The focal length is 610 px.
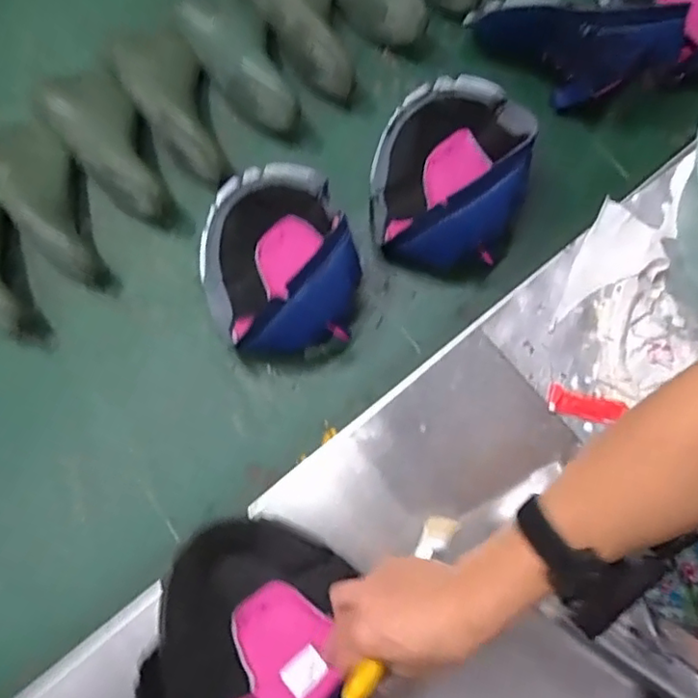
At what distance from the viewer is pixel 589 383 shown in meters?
0.612

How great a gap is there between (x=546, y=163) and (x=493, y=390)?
12.53 inches

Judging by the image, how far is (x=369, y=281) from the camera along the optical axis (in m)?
0.645

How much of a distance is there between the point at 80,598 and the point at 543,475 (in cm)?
45.8

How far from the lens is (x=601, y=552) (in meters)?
0.373

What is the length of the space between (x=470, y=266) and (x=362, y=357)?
0.156 meters

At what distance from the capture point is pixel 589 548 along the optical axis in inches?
14.74

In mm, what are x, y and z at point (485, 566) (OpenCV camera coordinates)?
(91, 146, 418)

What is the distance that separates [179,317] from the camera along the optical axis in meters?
0.636

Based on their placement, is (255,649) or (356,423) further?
(356,423)

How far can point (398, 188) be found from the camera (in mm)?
697

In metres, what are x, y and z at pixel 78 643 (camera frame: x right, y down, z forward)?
(-0.252, 0.274, 0.575)

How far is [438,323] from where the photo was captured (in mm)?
649

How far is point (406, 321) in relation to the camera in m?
0.645

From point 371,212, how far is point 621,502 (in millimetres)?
417

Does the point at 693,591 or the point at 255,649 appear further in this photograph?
the point at 693,591

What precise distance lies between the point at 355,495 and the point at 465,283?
0.834 ft

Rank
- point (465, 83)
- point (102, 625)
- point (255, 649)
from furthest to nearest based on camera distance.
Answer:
point (465, 83) > point (102, 625) > point (255, 649)

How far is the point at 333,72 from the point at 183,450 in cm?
43.2

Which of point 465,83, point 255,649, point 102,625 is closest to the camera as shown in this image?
point 255,649

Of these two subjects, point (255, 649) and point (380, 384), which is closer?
point (255, 649)

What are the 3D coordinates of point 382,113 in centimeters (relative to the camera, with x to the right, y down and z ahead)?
(3.8, -26.7, 68.9)

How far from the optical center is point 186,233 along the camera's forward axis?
2.201ft
